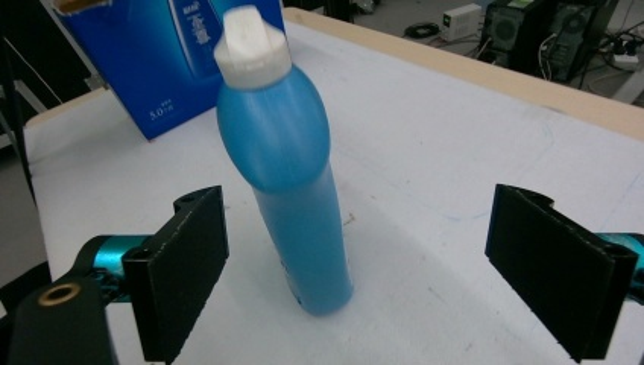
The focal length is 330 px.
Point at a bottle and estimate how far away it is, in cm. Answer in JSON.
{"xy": [271, 114], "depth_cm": 13.9}
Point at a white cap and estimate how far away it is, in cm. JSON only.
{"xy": [251, 49], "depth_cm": 13.3}
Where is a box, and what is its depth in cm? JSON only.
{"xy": [148, 40], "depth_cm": 38.4}
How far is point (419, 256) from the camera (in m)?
0.269
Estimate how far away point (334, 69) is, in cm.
50.8
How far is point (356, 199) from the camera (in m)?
0.321
